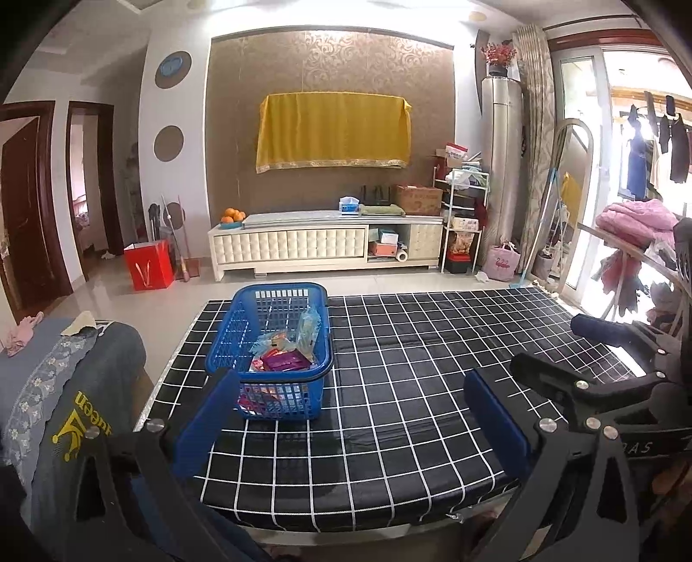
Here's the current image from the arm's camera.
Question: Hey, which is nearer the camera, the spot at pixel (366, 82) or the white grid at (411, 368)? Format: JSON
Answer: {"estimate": "white grid at (411, 368)"}

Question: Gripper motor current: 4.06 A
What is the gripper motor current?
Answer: 4.06 A

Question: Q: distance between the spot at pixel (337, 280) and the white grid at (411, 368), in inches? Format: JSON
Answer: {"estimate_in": 54.9}

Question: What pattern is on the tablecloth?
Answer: It has a grid of white lines on black.

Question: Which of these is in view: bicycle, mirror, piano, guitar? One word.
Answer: Mirror

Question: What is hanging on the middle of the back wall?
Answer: It is a yellow cloth with a trimmed lower edge.

